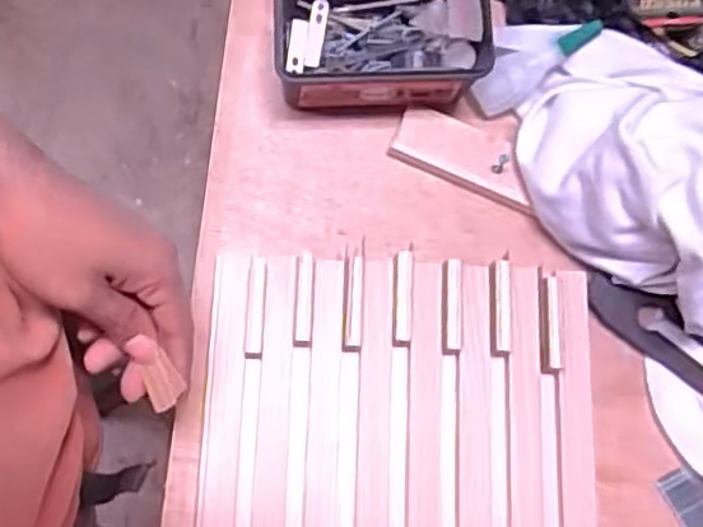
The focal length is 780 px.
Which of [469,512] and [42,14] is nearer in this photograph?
[469,512]

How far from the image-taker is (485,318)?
53.5cm

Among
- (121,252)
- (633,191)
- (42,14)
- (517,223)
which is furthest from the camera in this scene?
(42,14)

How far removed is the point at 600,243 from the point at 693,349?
0.326ft

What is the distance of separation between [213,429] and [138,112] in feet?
3.648

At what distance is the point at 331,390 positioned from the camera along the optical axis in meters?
0.517

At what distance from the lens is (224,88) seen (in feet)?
1.909

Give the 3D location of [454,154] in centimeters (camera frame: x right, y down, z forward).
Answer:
(7.1, -7.7, 57.3)

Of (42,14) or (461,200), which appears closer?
(461,200)

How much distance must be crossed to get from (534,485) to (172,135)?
112.1 centimetres

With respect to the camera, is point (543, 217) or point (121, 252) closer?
point (121, 252)

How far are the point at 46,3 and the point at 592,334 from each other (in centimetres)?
137.7

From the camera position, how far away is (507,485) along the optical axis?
0.517 metres

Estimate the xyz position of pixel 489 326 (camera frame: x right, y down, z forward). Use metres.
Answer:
(0.089, 0.042, 0.534)

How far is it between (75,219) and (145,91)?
119.3 centimetres

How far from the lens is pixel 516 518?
0.512 metres

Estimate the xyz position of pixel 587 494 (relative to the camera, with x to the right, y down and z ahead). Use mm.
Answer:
(149, 149, 523)

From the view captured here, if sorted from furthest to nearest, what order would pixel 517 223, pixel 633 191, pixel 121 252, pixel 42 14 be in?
pixel 42 14
pixel 517 223
pixel 633 191
pixel 121 252

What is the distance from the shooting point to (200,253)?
543 millimetres

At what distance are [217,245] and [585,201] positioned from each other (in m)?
0.245

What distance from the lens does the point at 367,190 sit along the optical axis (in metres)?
0.567

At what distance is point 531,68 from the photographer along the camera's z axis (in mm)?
578

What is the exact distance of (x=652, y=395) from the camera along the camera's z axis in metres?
0.550
